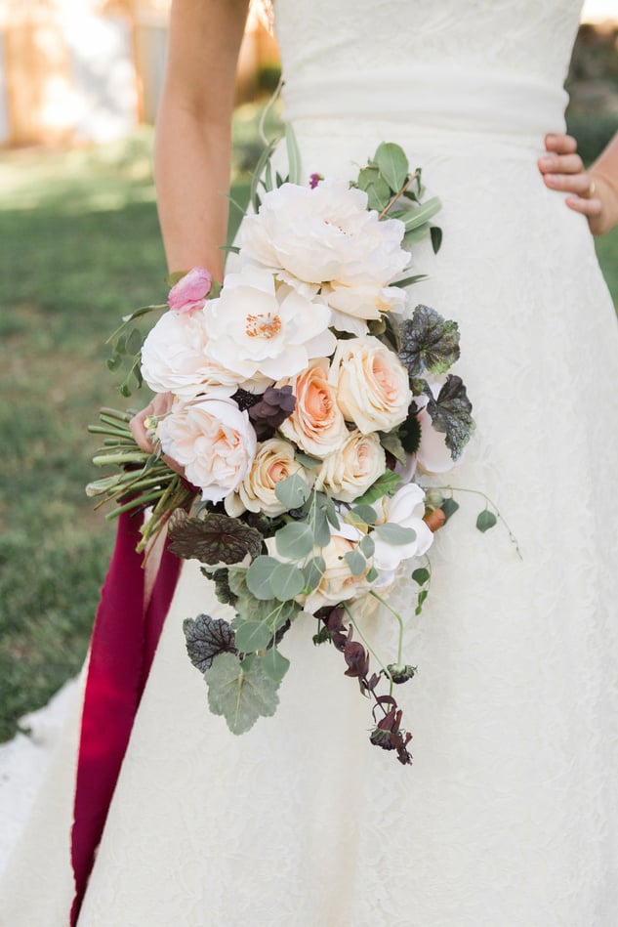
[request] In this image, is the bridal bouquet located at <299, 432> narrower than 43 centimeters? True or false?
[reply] true
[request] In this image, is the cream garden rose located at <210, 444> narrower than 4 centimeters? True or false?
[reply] false
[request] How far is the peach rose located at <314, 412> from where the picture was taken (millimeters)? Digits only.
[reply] 1247
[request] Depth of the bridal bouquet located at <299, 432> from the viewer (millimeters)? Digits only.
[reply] 1239
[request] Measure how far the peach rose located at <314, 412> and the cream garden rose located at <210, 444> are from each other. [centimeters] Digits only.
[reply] 9.0
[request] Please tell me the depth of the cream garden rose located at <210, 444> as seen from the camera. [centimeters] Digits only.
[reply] 123.3
